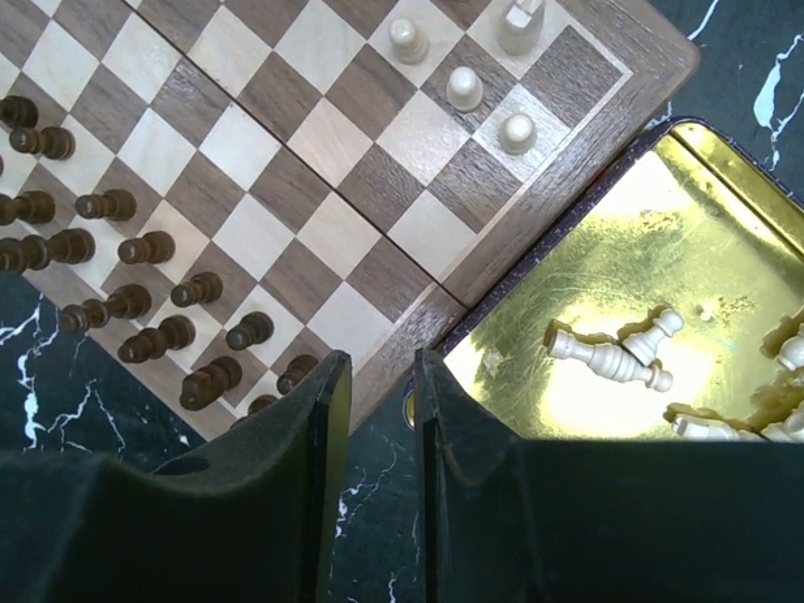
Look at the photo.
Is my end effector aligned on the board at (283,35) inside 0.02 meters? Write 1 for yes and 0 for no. 0
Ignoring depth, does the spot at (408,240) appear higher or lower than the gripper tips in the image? Higher.
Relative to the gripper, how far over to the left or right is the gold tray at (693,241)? 0.141 meters to the right.
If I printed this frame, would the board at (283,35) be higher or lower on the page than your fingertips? Higher.
